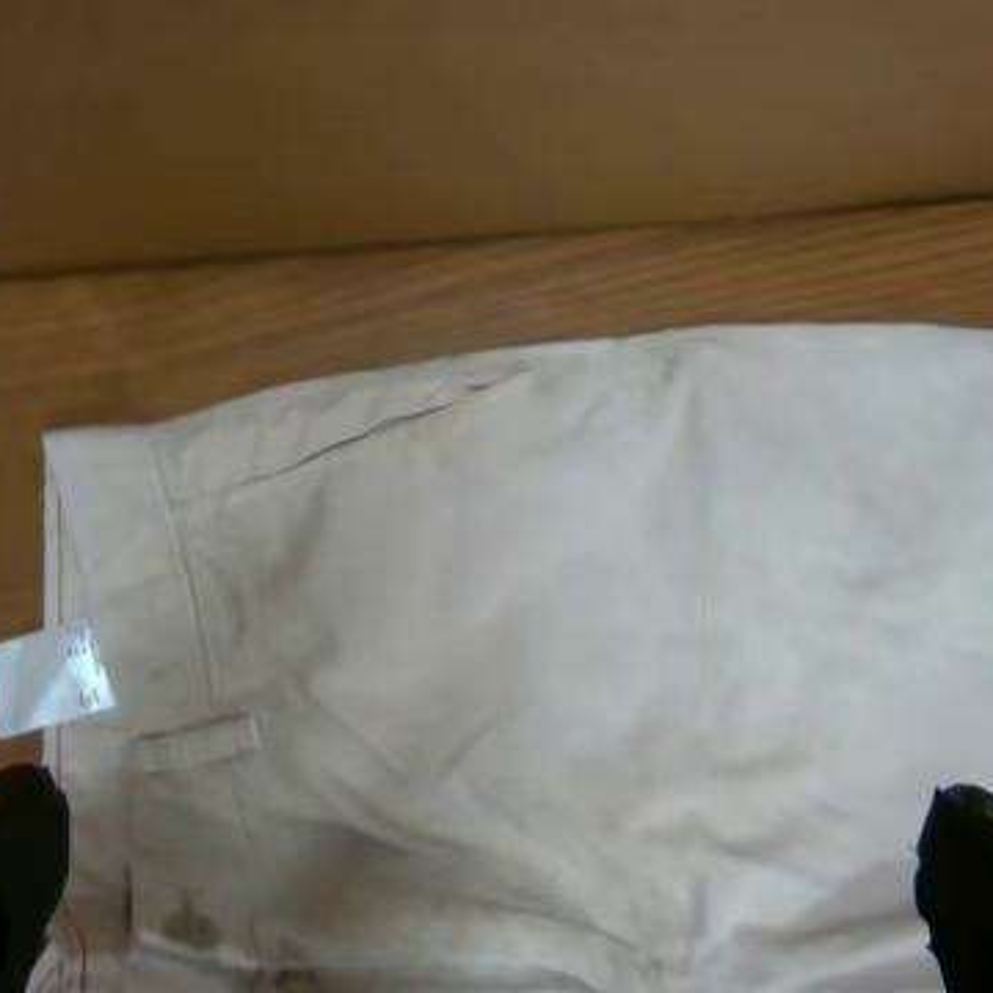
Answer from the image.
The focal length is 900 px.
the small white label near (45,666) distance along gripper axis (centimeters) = 21
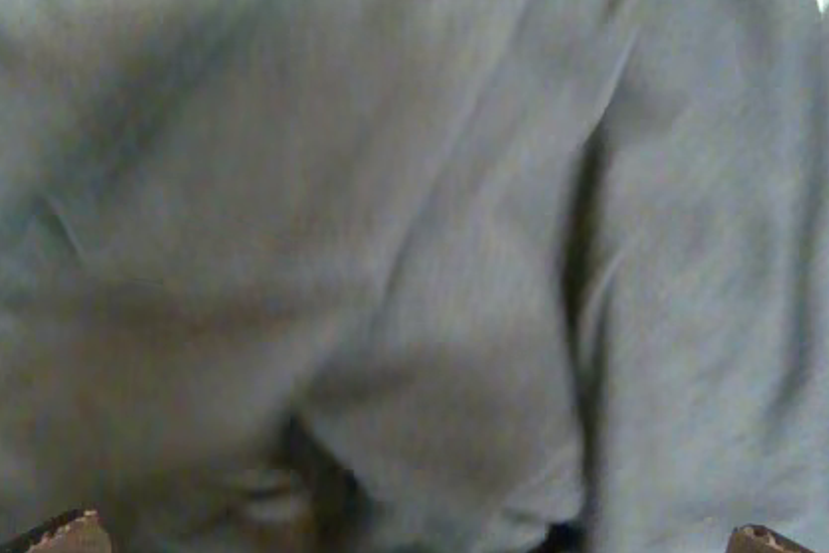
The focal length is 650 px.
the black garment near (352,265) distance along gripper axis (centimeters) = 10
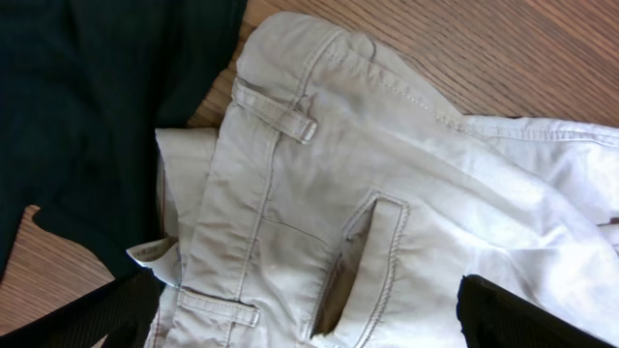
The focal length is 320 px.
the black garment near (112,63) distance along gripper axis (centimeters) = 10
